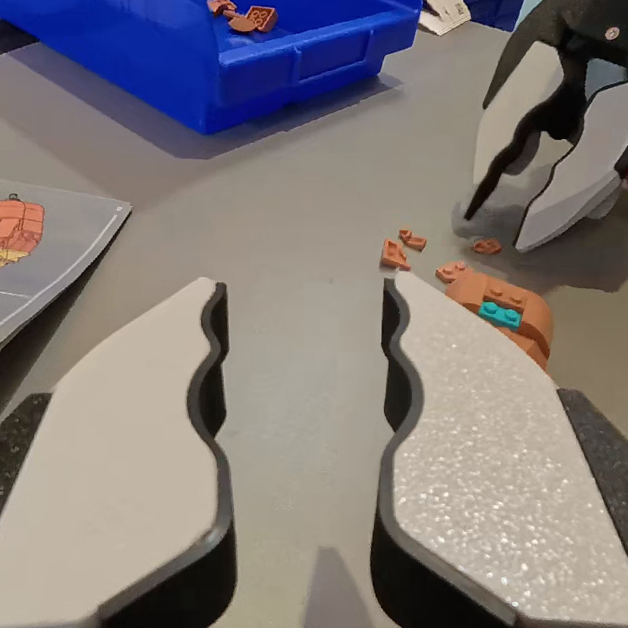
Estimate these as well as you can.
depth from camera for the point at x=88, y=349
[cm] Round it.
Around 23 cm.
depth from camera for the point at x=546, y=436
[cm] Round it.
Around 8 cm.
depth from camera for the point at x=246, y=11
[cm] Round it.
Around 55 cm.
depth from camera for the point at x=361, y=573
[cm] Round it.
Around 18 cm.
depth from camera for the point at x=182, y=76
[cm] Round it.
Around 35 cm.
